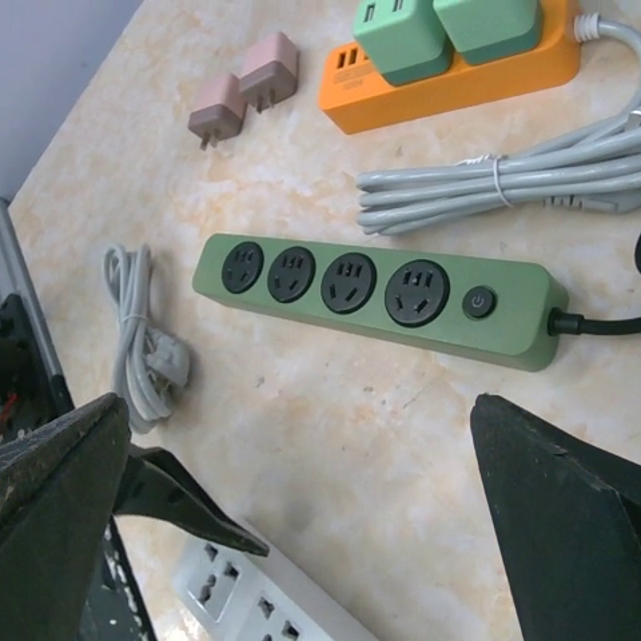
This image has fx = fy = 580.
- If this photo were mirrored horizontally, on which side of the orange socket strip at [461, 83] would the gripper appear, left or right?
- right
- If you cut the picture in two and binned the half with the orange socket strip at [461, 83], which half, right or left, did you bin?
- right
